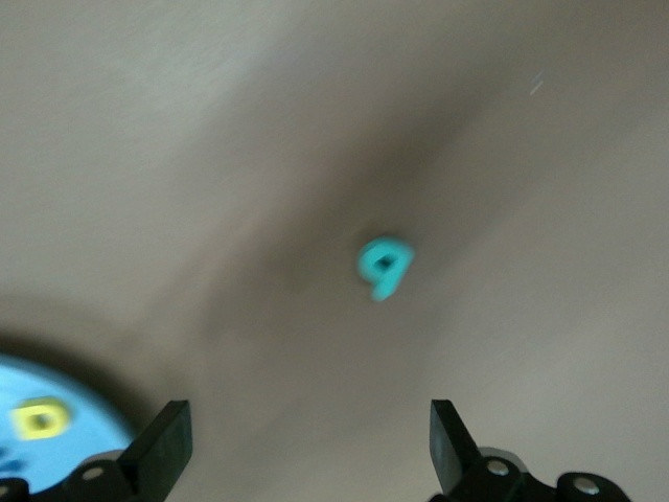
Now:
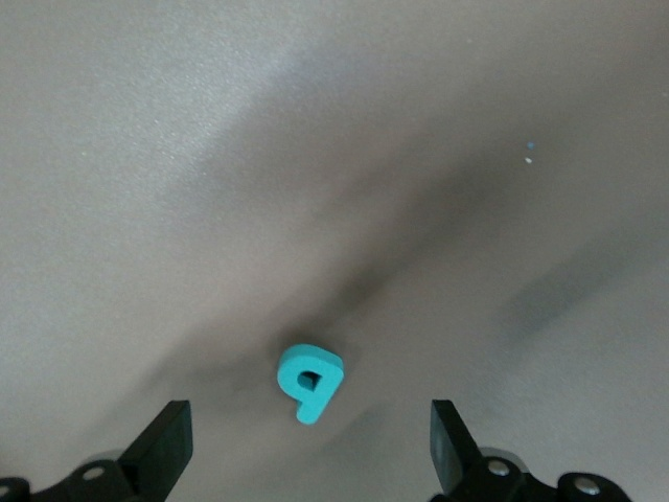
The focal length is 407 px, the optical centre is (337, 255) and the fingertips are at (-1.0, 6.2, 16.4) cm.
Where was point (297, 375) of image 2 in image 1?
[372, 264]
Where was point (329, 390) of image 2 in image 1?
[401, 268]
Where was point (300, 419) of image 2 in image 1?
[375, 298]
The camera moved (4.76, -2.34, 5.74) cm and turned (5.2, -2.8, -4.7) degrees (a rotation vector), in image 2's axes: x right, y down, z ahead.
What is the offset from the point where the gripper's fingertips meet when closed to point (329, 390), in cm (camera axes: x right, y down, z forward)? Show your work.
In image 1: (401, 268)
Lens distortion: small
Without the rotation = (401, 268) rotated by (-5.2, 2.8, 4.7) degrees = (419, 312)
Shift in x = 419 − 329 = 90 px
Pixels from centre = 419 − 337 = 82 px
Depth = (focal length × move right − pixels from centre × move ahead) / shift = (407 × 4.76 − 82 × 5.74) / 90 = (1937.32 − 470.68) / 90 = 1466.64 / 90 = 16.3 cm
Right of the camera = (x − centre x) × depth / focal length = (329 − 337) × 16.3 / 407 = -0.3 cm
Down from the camera = (y − centre y) × depth / focal length = (390 − 255) × 16.3 / 407 = 5.4 cm
From the fingertips = (right, down, depth) − fingertips = (-0.3, 5.4, 16.3) − (-1.0, 6.2, 16.4) = (0.7, -0.8, -0.1) cm
Between the fingers? yes
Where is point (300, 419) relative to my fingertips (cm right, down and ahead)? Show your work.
In image 1: (375, 298)
Lens distortion: small
Without the rotation = (375, 298) rotated by (-5.2, 2.8, 4.7) degrees = (391, 340)
Shift in x = 391 − 300 = 91 px
Pixels from centre = 391 − 337 = 54 px
Depth = (focal length × move right − pixels from centre × move ahead) / shift = (407 × 4.76 − 54 × 5.74) / 91 = (1937.32 − 309.96) / 91 = 1627.36 / 91 = 17.9 cm
Right of the camera = (x − centre x) × depth / focal length = (300 − 337) × 17.9 / 407 = -1.6 cm
Down from the camera = (y − centre y) × depth / focal length = (419 − 255) × 17.9 / 407 = 7.2 cm
From the fingertips = (right, down, depth) − fingertips = (-1.6, 7.2, 17.9) − (-1.0, 6.2, 16.4) = (-0.6, 1.0, 1.5) cm
Between the fingers? maybe
